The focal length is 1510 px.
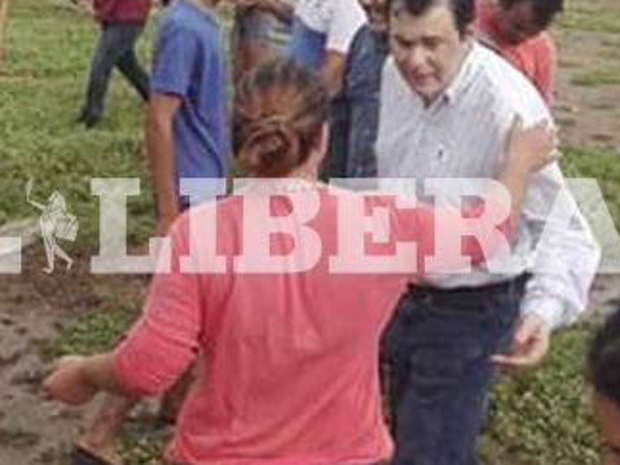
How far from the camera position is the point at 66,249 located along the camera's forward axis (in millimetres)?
7925

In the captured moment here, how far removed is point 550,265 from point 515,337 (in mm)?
258

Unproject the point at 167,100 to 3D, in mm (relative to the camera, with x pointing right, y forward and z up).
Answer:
(-442, 4732, 410)

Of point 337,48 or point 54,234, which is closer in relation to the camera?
point 337,48

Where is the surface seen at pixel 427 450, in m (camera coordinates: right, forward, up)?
(0.29, 3.71, -0.54)

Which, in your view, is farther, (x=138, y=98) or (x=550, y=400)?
(x=138, y=98)

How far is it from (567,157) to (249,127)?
26.0 ft

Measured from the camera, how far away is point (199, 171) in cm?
493

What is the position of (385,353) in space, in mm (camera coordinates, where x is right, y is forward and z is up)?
(193, 3851, -308)

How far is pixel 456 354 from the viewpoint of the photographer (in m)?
3.70

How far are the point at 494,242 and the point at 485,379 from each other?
27.0 inches

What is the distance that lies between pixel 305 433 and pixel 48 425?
3.03 metres

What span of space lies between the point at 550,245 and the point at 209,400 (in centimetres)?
107

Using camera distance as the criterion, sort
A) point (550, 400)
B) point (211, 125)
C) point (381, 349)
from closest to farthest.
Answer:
point (381, 349) → point (211, 125) → point (550, 400)

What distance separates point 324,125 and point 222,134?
80.7 inches

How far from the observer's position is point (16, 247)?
25.8 ft

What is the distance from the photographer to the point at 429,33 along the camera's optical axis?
11.8 ft

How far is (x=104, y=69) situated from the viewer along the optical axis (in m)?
10.5

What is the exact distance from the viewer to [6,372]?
249 inches

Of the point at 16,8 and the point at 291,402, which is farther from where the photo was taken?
the point at 16,8

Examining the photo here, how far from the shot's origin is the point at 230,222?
282 centimetres

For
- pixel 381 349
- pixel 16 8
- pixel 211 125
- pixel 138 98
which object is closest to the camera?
pixel 381 349

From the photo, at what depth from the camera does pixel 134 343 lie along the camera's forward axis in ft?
9.21
